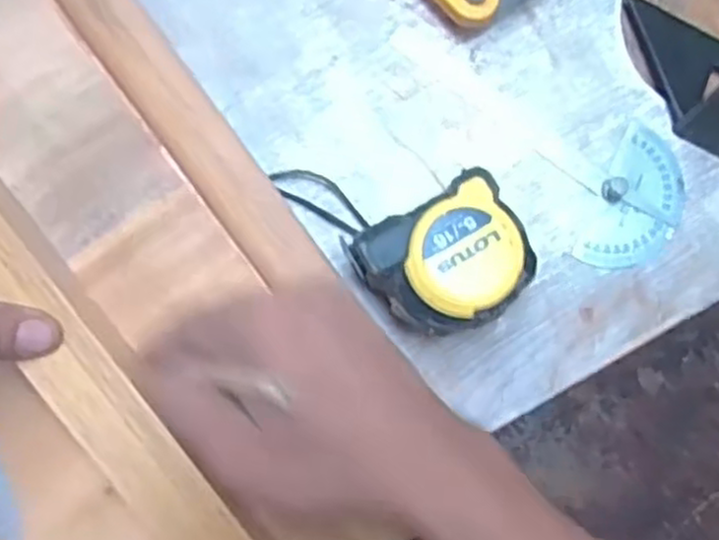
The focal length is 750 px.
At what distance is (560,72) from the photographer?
0.449 metres

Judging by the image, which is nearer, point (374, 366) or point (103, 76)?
point (374, 366)

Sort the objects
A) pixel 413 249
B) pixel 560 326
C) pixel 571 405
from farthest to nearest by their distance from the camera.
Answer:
pixel 571 405 > pixel 560 326 > pixel 413 249

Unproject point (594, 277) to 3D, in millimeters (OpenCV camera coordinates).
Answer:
(139, 5, 433)

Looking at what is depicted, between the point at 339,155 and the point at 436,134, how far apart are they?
0.057m

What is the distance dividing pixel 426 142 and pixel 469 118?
29 mm

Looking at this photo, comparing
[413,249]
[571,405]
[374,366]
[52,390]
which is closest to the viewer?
[374,366]

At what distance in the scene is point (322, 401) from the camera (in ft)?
0.857

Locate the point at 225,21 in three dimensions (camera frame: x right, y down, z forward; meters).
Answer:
(-0.073, -0.136, 0.446)

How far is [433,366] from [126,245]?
17.4 centimetres

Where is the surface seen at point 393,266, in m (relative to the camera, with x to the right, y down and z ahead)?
(0.018, -0.001, 0.374)

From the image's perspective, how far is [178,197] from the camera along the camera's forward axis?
0.398 metres

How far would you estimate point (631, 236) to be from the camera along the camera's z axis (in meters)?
0.436

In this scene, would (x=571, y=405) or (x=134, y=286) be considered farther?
(x=571, y=405)

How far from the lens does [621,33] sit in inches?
17.90

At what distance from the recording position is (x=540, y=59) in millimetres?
449

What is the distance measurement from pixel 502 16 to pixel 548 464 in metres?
1.013

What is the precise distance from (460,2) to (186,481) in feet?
0.949

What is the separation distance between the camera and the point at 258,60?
1.455ft

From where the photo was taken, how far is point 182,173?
0.401 m

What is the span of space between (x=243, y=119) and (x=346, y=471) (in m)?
0.240

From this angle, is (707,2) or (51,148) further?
(707,2)

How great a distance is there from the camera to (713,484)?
1257mm
